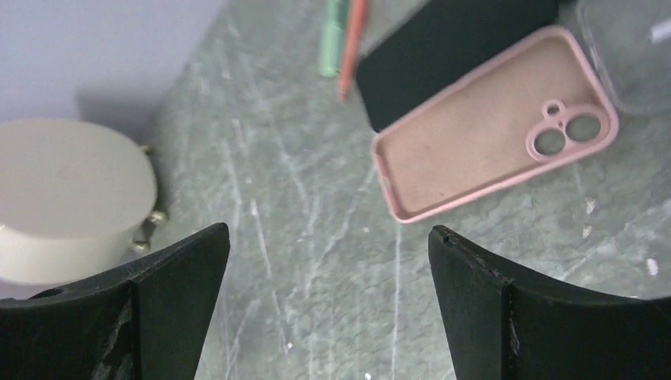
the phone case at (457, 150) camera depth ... 244 mm.
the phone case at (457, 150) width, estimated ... 82 mm.
